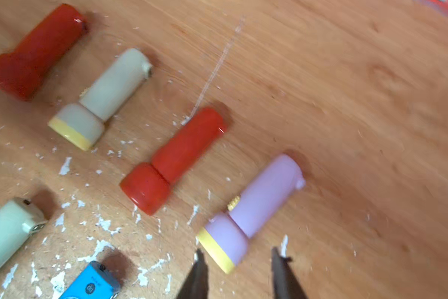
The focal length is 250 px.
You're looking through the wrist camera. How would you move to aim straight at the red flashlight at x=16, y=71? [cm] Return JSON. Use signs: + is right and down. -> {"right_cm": -24.9, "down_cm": -1.7}
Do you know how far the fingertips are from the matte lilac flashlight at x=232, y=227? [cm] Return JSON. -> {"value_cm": 14.8}
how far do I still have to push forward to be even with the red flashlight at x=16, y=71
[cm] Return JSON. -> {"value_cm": 21.0}
